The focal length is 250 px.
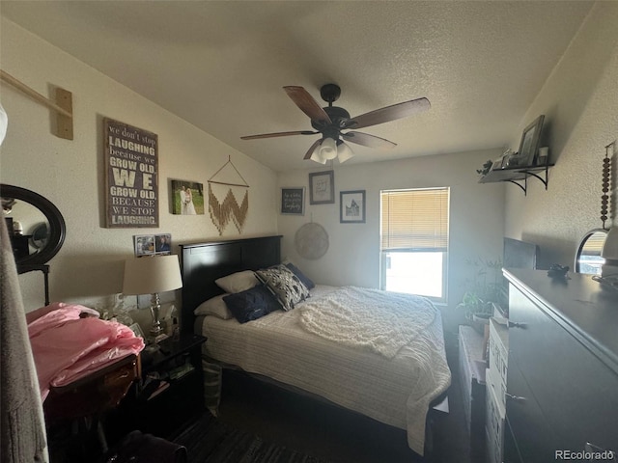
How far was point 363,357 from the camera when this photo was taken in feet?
5.37

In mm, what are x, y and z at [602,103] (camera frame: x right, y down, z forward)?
(1144, -500, 969)

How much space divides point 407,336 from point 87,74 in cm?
292

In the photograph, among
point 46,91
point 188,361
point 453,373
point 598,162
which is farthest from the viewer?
point 453,373

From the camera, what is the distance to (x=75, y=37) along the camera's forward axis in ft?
4.83

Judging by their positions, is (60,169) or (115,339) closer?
(115,339)

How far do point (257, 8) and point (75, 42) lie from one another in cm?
120

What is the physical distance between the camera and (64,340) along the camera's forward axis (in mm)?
1082

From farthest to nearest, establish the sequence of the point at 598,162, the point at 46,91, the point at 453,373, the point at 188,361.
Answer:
the point at 453,373 > the point at 188,361 > the point at 46,91 > the point at 598,162

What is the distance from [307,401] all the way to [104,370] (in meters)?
1.31

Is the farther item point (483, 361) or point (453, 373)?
point (453, 373)

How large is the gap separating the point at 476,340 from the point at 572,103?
1.86m

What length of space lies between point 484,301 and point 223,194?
9.93 ft

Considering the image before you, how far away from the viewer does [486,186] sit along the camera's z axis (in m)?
2.82

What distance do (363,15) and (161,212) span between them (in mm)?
2063

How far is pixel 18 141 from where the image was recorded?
1.42 metres

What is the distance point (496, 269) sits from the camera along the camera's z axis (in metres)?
2.77

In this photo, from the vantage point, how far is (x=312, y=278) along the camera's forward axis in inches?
146

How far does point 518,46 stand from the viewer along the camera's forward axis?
1.35 m

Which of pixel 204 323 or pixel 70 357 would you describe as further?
pixel 204 323

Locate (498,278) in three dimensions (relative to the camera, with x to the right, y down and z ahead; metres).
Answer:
(2.10, 0.52, 2.75)

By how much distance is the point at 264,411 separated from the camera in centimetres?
202

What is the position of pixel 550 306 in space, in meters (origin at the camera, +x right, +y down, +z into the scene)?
(0.56, 0.17, 0.57)
